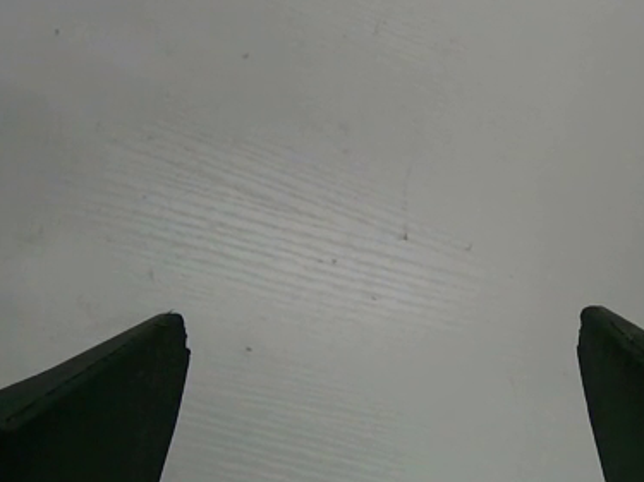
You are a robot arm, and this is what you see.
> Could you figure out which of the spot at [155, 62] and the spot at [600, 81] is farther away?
The spot at [600, 81]
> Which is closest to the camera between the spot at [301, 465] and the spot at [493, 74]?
The spot at [301, 465]
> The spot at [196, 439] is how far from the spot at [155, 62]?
Approx. 180 millimeters
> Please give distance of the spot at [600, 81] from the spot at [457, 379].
Approx. 208 millimeters
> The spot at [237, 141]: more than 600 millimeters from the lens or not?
No
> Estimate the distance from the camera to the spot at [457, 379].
Approx. 353 millimeters
